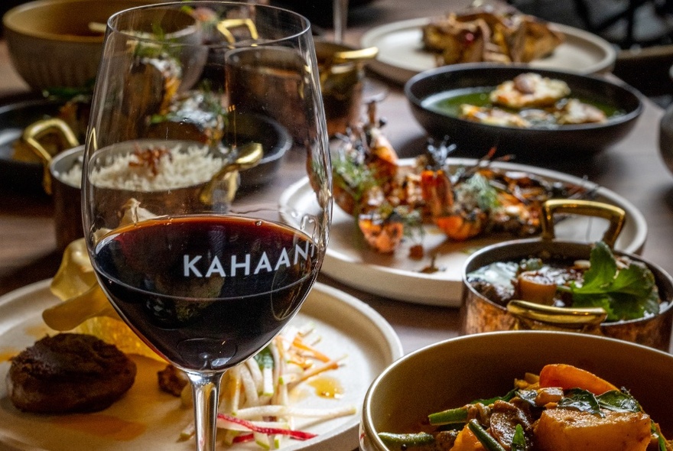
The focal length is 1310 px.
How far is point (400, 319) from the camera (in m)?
0.852
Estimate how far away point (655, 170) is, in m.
1.143
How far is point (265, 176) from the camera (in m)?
0.600
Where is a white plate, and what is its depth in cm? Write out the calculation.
Position in the image: (449, 253)
Opposite edges: (323, 262), (642, 219)
Size in the image = √((642 − 323)² + (262 − 219)²) = 322 px
True size ≈ 22.6 cm
Distance from the camera = focal length × true size ÷ size in the image = 1310 × 22.6 ÷ 322 = 91.9 cm
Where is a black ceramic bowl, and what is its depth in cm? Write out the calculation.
Position in the image: (521, 137)
Opposite edges: (411, 105), (634, 123)
Size in the image = √((634 − 411)² + (123 − 105)²) = 224 px
True size ≈ 19.4 cm
Distance from the camera = focal length × true size ÷ size in the image = 1310 × 19.4 ÷ 224 = 113.5 cm
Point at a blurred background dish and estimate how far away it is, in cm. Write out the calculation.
Position in the image: (417, 59)
Opposite edges: (362, 45), (615, 54)
Size in the image = √((615 − 362)² + (54 − 45)²) = 253 px
True size ≈ 29.8 cm
Distance from the camera = focal length × true size ÷ size in the image = 1310 × 29.8 ÷ 253 = 154.3 cm
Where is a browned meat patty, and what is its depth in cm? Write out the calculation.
Position in the image: (68, 374)
Opposite edges: (7, 381), (135, 368)
Size in the image = √((135 − 7)² + (381 − 368)²) = 129 px
True size ≈ 7.2 cm
Distance from the camera = focal length × true size ÷ size in the image = 1310 × 7.2 ÷ 129 = 73.1 cm
